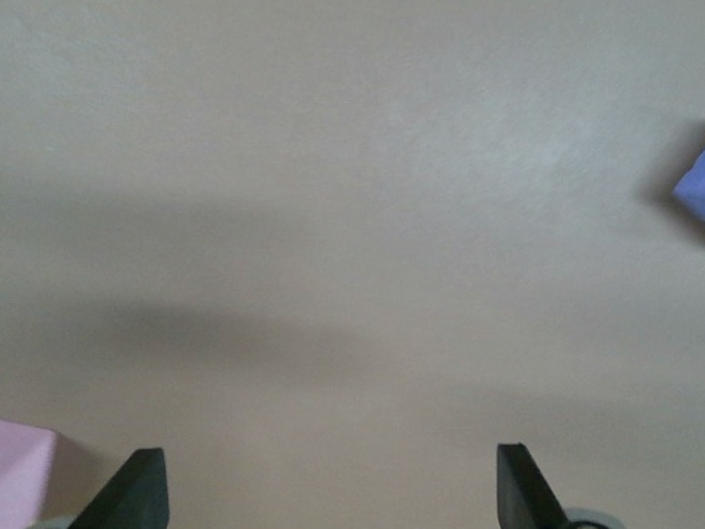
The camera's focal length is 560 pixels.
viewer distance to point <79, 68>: 324 mm
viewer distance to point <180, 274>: 344 mm
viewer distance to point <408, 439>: 366 mm
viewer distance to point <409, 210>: 343 mm
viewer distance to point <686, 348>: 364 mm
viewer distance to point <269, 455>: 364 mm
